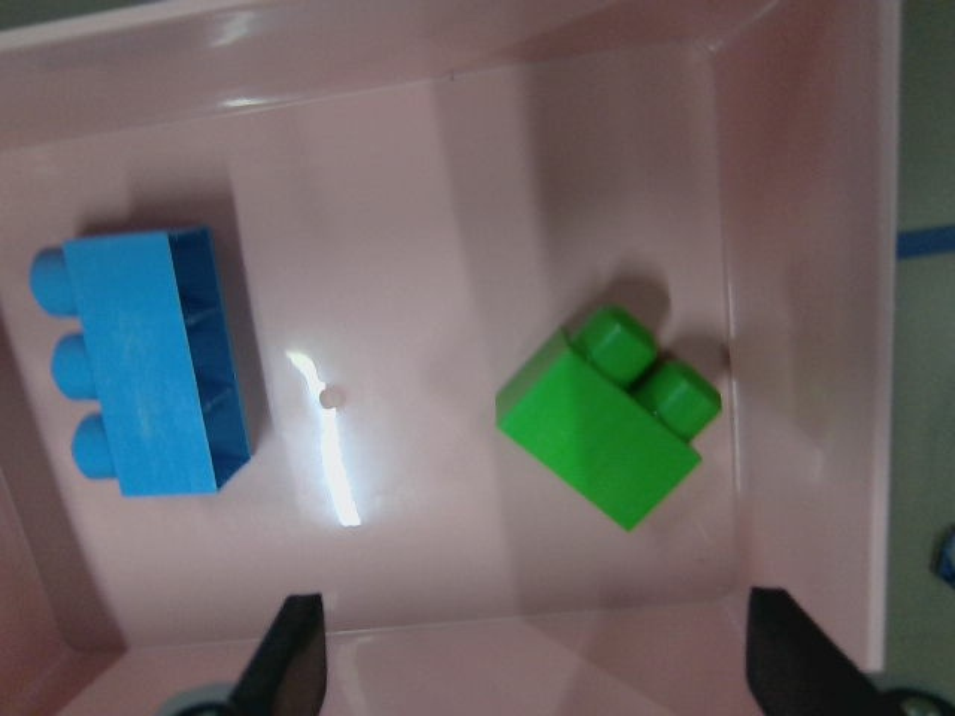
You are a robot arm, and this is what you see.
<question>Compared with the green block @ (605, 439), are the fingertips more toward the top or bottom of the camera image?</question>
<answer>The fingertips are closer to the bottom edge than the green block @ (605, 439).</answer>
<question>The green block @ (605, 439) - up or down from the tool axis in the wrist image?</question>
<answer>Move the hand up.</answer>
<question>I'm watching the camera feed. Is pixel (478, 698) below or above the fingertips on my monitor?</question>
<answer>Pixel (478, 698) appears below the fingertips in the image.</answer>
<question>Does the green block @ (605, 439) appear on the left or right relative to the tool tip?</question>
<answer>That's right.</answer>
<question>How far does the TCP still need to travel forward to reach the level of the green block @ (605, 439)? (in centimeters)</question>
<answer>Around 7.8 cm forward.</answer>
